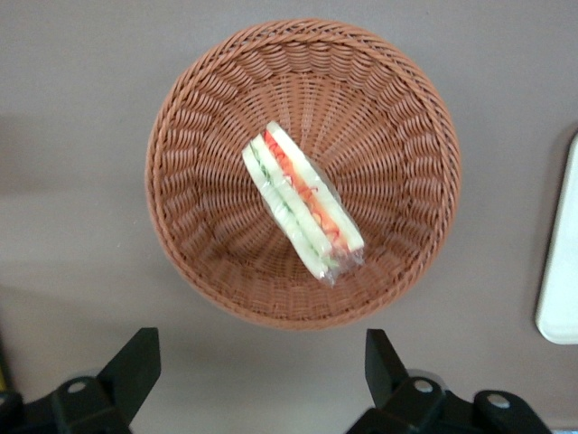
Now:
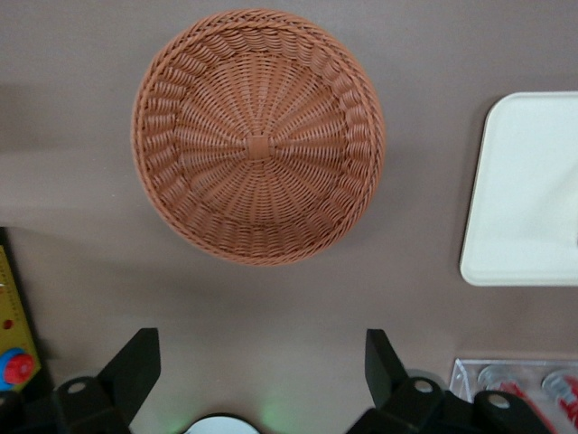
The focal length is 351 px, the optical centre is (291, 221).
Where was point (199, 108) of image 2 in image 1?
[227, 141]
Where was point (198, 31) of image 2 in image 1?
[232, 47]
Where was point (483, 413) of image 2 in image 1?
on the gripper
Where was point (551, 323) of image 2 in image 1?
out of view
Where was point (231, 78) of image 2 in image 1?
[267, 104]
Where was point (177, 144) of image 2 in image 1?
[199, 183]
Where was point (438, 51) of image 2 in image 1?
[514, 68]
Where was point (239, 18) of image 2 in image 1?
[284, 31]
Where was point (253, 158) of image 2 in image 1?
hidden
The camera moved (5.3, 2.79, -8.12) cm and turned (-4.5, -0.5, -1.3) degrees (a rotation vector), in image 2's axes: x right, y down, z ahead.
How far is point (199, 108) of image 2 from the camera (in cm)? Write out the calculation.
Match in image 1: (227, 141)
Lens distortion: small
Without the rotation = (227, 141) rotated by (4.5, 0.5, 1.3) degrees = (231, 110)
Shift in x = 231 − 199 = 32 px
Pixels from centre = 231 − 291 = -60 px
Depth = (focal length × move right − pixels from centre × move ahead) / shift = (351 × 5.3 − (-60) × (-8.12)) / 32 = (1860.3 − 487.2) / 32 = 1373.1 / 32 = 42.9 cm
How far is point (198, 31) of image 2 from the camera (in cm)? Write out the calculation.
Match in image 1: (232, 47)
Lens distortion: small
Without the rotation = (232, 47) rotated by (4.5, 0.5, 1.3) degrees = (237, 10)
Shift in x = 237 − 198 = 39 px
Pixels from centre = 237 − 291 = -54 px
Depth = (focal length × move right − pixels from centre × move ahead) / shift = (351 × 5.3 − (-54) × (-8.12)) / 39 = (1860.3 − 438.48) / 39 = 1421.82 / 39 = 36.5 cm
